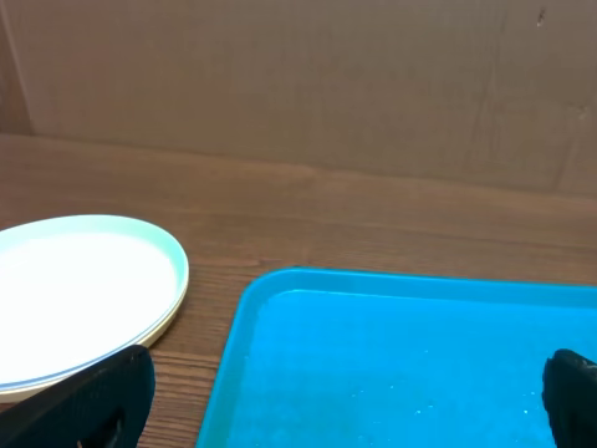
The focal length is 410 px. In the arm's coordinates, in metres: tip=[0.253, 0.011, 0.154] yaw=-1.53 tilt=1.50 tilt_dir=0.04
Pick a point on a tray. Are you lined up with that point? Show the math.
Tray: pixel (377, 360)
Going straight down, the gripper lands: below the picture
Offset right in the picture ≈ 0.039 m
Offset up in the picture ≈ 0.146 m
Picture right, in the arm's axes = (cos(yaw), sin(yaw)) = (cos(-1.53), sin(-1.53)) = (0.041, -0.999)
Picture up, in the arm's axes = (-sin(yaw), cos(yaw)) = (0.999, 0.041)
Move = offset right × picture right + offset up × picture up = 0.039 × (0.041, -0.999) + 0.146 × (0.999, 0.041) = (0.147, -0.033) m
Target = tip + move = (0.253, 0.011) + (0.147, -0.033) = (0.400, -0.022) m
Distance to move = √(0.147² + (-0.033)²) = 0.151 m
Lined up (within 0.02 m)? 0.151 ≥ 0.02, so no
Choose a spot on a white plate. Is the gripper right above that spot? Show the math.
White plate: pixel (70, 284)
Going straight down, the gripper lands: below the picture
Offset right in the picture ≈ -0.221 m
Offset up in the picture ≈ 0.201 m
Picture right, in the arm's axes = (cos(yaw), sin(yaw)) = (cos(-1.53), sin(-1.53)) = (0.041, -0.999)
Picture up, in the arm's axes = (-sin(yaw), cos(yaw)) = (0.999, 0.041)
Move = offset right × picture right + offset up × picture up = -0.221 × (0.041, -0.999) + 0.201 × (0.999, 0.041) = (0.192, 0.229) m
Target = tip + move = (0.253, 0.011) + (0.192, 0.229) = (0.445, 0.240) m
Distance to move = √(0.192² + 0.229²) = 0.299 m
Lined up (within 0.02 m)? 0.299 ≥ 0.02, so no
